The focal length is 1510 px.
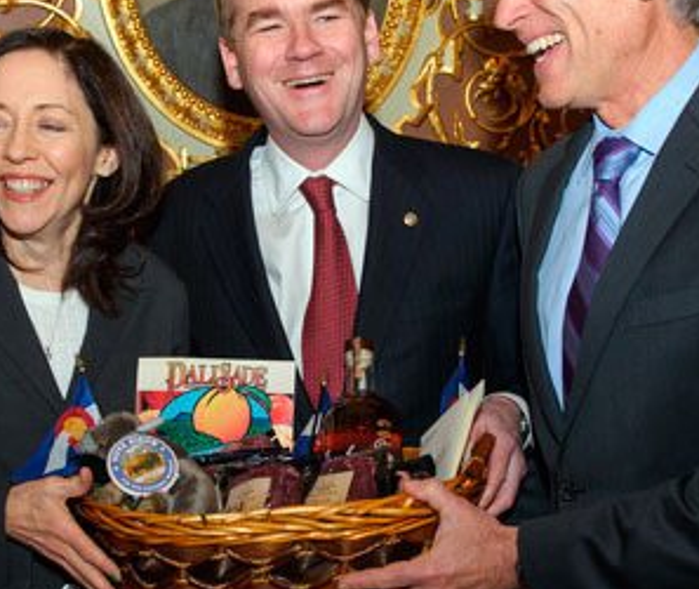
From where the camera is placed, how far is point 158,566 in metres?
1.93

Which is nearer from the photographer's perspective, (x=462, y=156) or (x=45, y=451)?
(x=45, y=451)

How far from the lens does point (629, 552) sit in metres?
2.02

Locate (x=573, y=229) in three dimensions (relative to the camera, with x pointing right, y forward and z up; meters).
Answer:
(0.34, 2.36, 0.10)

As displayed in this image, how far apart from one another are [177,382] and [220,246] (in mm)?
527

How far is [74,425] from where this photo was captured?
2.26 meters

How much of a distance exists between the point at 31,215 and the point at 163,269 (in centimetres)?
26

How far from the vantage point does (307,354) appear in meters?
2.59

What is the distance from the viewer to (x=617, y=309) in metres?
2.07

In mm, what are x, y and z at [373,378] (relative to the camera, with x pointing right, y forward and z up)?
(36, 2340, -129)

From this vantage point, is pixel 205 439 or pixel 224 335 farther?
pixel 224 335

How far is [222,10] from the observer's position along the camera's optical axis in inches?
109

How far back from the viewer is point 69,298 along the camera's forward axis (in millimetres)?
2538

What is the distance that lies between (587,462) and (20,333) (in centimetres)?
93

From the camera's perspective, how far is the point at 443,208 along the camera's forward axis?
266cm

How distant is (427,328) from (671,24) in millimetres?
658

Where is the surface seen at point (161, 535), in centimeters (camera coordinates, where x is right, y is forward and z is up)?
(-24, 189, -30)

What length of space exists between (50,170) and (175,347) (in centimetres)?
36

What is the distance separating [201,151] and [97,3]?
468mm

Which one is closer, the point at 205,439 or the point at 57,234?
the point at 205,439

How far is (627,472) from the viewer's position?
6.91ft
